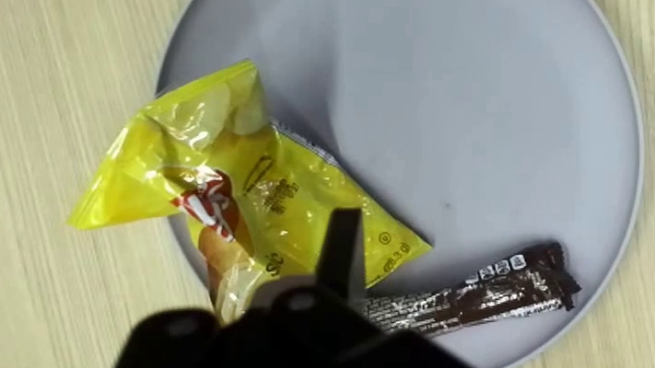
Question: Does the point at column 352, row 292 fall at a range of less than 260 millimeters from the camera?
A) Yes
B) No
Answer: A) Yes

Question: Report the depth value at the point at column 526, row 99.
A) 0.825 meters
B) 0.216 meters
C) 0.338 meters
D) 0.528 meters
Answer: C) 0.338 meters

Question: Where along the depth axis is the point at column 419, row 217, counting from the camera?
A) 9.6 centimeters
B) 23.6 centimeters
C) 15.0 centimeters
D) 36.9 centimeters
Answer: D) 36.9 centimeters

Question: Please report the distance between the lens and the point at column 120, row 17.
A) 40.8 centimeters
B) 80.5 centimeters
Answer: A) 40.8 centimeters

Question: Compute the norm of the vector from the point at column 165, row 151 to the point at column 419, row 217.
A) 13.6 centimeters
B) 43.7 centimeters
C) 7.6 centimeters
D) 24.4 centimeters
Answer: A) 13.6 centimeters

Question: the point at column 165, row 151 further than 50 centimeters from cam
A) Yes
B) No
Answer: B) No

